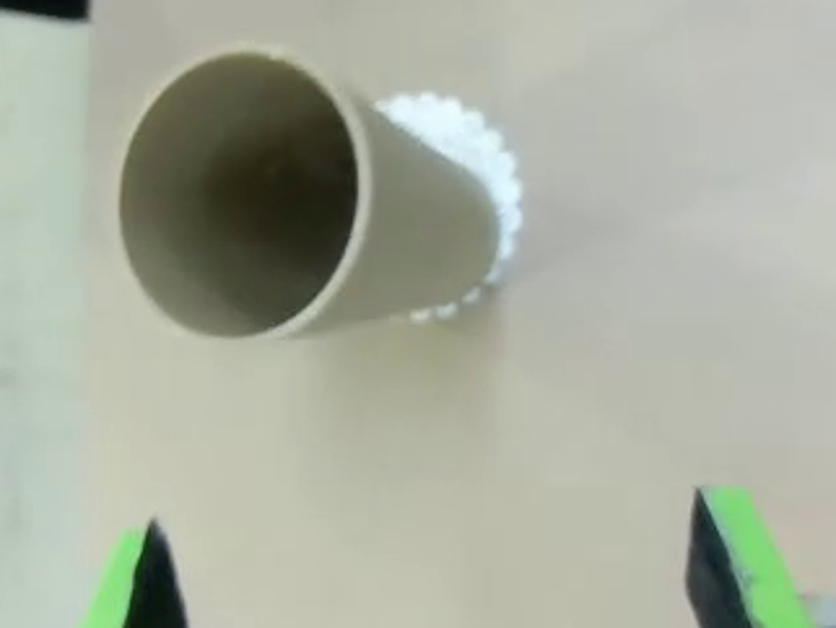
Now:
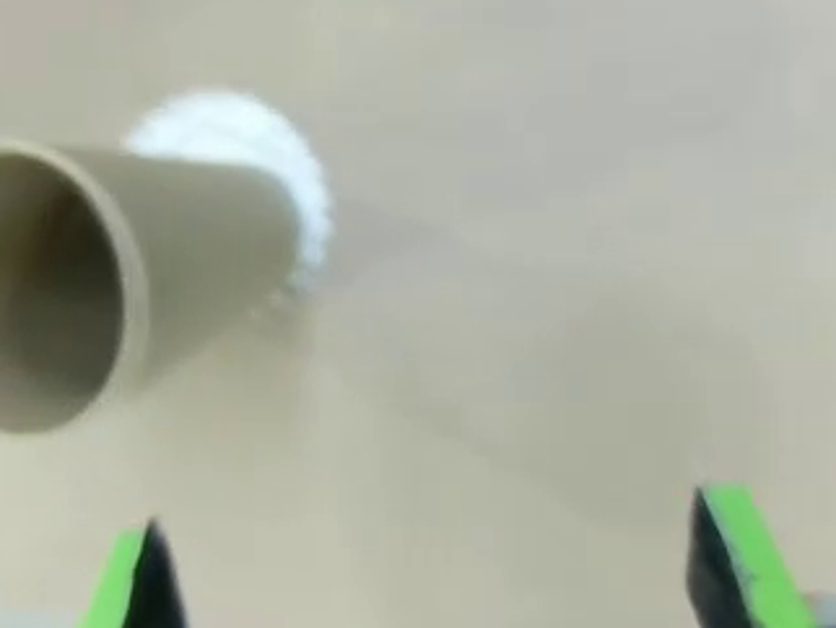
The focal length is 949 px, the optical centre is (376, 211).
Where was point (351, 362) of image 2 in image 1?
[538, 353]
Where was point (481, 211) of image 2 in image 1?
[671, 197]
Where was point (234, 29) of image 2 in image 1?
[430, 31]
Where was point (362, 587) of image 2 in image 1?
[535, 599]
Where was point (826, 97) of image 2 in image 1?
out of view
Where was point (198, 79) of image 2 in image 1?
[393, 78]
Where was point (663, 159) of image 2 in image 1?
out of view
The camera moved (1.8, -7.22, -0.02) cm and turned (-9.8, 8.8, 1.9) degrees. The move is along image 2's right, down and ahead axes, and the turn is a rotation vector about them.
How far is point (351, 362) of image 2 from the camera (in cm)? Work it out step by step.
In image 1: (538, 353)
Lens distortion: small
With the camera's turn undone = (538, 353) rotated by (9.8, -8.8, -1.9) degrees = (391, 186)
Parallax in y = 186 - 362 = -176 px
Pixels from centre = 186 - 211 = -25 px
Depth = (focal length × move down - pixels from centre × move ahead) / parallax = (949 × (-7.22) - (-25) × (-0.02)) / (-176) = (-6851.78 - 0.5) / (-176) = -6852.28 / (-176) = 38.9 cm
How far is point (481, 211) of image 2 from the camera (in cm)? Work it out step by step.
In image 1: (671, 197)
Lens distortion: too large to triangulate
Estimated depth ≈ 37.6 cm
